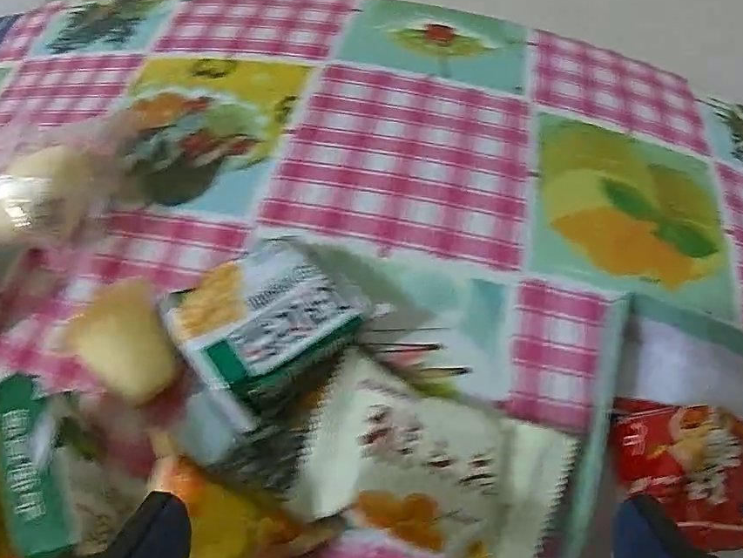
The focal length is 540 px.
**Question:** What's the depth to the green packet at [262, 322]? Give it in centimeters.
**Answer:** 18.8 centimetres from the camera.

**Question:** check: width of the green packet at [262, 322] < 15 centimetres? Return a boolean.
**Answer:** True

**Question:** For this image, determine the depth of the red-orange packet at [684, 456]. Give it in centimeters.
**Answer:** About 15.6 centimetres from the camera.

